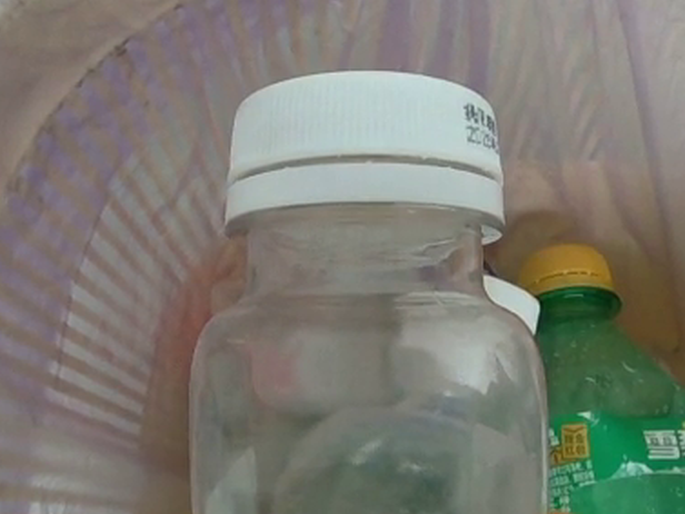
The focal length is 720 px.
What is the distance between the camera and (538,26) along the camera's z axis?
6.35 inches

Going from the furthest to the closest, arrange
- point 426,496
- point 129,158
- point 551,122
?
point 551,122, point 129,158, point 426,496

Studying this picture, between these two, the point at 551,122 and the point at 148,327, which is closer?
the point at 148,327

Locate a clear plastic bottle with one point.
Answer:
(367, 395)

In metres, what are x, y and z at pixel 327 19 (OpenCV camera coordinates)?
(-0.003, -0.049, 0.150)

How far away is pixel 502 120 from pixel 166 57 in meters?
0.092

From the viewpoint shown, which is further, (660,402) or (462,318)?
(660,402)

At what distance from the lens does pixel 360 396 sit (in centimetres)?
7.4

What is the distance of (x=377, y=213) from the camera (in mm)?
82

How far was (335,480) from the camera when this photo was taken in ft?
0.235

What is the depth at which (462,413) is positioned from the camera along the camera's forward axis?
74mm

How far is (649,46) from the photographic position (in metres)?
0.165

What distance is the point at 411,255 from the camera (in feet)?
0.269

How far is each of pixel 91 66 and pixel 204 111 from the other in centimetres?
3.1

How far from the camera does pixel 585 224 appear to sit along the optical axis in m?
0.221

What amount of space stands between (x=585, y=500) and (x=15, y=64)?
6.00 inches

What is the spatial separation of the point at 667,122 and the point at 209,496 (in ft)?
0.517

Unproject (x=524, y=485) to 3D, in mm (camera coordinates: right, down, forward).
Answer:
(20, 25, 76)

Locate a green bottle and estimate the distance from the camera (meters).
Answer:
[627, 445], 0.175 meters
